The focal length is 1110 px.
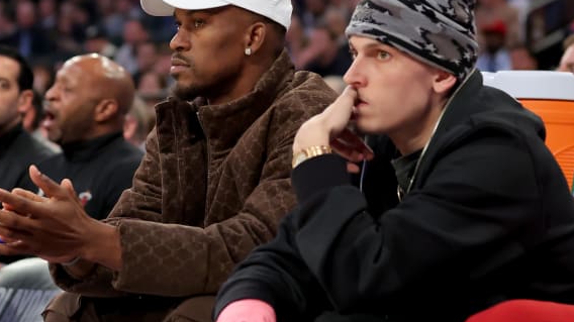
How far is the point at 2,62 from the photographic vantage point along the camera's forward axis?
5852mm

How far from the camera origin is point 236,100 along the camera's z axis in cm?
286

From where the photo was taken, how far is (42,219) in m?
2.42

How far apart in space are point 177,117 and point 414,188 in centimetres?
103

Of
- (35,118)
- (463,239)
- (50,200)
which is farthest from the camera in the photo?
(35,118)

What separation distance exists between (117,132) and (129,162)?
195mm

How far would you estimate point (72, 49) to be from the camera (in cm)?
1255

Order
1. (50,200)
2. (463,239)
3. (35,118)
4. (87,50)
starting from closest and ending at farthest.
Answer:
1. (463,239)
2. (50,200)
3. (35,118)
4. (87,50)

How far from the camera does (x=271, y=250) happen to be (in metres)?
2.25

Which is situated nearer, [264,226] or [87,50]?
[264,226]

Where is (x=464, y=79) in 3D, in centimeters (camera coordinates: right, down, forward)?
(36, -16, 222)

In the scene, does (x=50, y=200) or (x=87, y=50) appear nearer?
(x=50, y=200)

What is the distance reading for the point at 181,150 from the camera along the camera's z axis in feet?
9.68

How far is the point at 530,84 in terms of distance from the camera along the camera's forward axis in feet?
9.94

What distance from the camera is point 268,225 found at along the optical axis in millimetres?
2649

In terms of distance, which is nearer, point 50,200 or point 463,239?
point 463,239

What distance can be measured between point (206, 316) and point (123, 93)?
9.37ft

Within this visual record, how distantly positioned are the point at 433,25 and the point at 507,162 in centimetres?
33

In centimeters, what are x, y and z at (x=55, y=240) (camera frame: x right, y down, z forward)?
(-51, 18, 246)

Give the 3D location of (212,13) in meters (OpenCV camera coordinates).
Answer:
(-0.20, -0.39, 2.95)

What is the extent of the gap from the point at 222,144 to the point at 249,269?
29.1 inches

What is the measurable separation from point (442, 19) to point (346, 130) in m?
0.31

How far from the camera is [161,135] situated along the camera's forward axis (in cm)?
300
